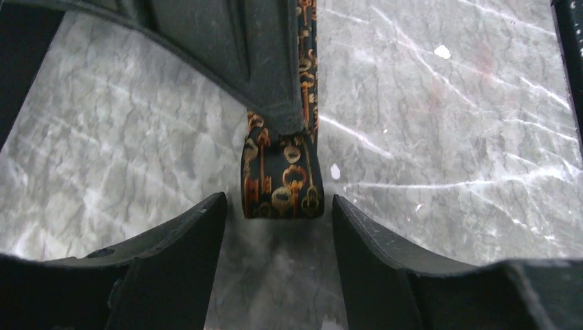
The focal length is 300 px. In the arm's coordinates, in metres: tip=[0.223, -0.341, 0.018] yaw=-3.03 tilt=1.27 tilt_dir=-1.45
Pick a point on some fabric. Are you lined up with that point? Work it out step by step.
Fabric: pixel (282, 189)
Going straight down, the gripper lands at: (278, 201)
Gap right in the picture ~ 0.003 m
Gap up in the picture ~ 0.000 m
Picture right, in the arm's axes = (cos(yaw), sin(yaw)) = (cos(-3.03), sin(-3.03)) = (-0.994, -0.111)
Picture up, in the arm's axes = (-sin(yaw), cos(yaw)) = (0.111, -0.994)
Move = gap right * picture right + gap up * picture up = 0.003 * (-0.994, -0.111) + 0.000 * (0.111, -0.994) = (-0.003, 0.000) m
New position = tip + move = (0.223, -0.341) + (-0.003, 0.000) = (0.220, -0.341) m
Length of the move = sqrt((-0.003)**2 + 0.000**2) = 0.003 m
Lined up (within 0.02 m)? 0.003 < 0.02, so yes
